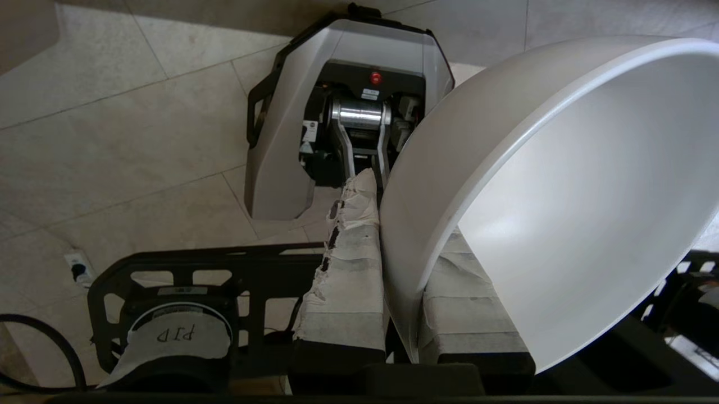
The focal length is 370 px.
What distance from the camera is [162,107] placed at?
106.9cm

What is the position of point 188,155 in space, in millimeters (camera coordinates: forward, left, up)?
(1175, 549, 167)

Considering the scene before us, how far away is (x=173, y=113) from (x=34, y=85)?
33.5 cm

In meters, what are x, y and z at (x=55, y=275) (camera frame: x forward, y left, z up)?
(1.344, 1.120, -0.251)

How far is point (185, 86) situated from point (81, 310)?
105.5 centimetres

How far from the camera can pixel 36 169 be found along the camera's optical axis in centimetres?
110.4

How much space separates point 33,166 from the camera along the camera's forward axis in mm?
1098

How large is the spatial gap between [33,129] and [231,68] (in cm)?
58.6

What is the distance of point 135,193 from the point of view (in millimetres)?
1217

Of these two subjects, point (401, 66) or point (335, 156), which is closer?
point (401, 66)

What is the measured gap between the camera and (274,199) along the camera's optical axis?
1.047 m

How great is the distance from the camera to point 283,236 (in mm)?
1437

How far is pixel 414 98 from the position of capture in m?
1.012

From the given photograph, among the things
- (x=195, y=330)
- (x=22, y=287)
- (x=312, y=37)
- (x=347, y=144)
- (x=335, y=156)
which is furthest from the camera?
(x=22, y=287)

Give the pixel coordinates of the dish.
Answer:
(561,196)

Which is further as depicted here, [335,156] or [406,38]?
[335,156]

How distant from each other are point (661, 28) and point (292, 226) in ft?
4.865

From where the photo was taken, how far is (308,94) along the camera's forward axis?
0.872 meters
